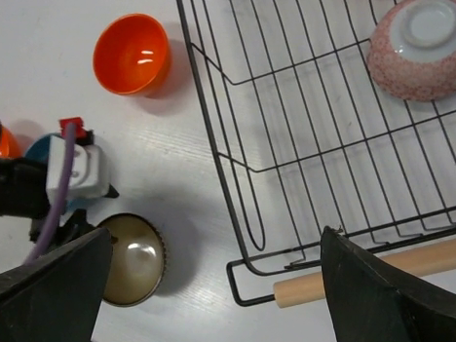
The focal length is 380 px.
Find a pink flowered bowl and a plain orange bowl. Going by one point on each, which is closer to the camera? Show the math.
Pink flowered bowl: pixel (427, 42), depth ≈ 37.1 cm
Plain orange bowl: pixel (133, 49), depth ≈ 53.4 cm
Depths: 37.1 < 53.4
Answer: pink flowered bowl
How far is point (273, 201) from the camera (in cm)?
47.4
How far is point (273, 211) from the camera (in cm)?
47.2
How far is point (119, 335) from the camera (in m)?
0.515
